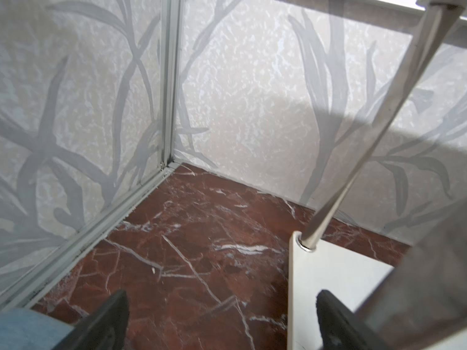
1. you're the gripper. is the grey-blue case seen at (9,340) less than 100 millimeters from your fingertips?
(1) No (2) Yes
(1)
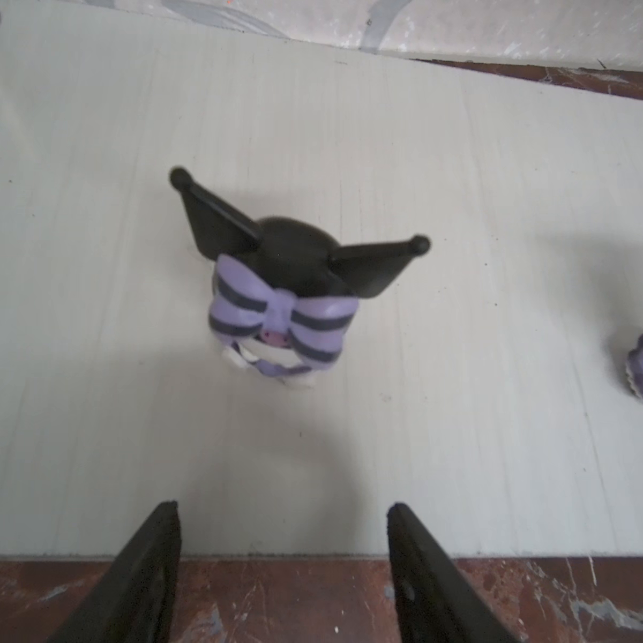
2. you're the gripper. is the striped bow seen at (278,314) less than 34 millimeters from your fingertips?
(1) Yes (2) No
(2)
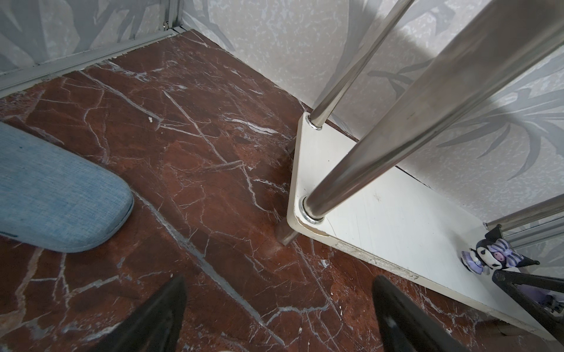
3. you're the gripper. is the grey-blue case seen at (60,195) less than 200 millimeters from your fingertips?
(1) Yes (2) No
(1)
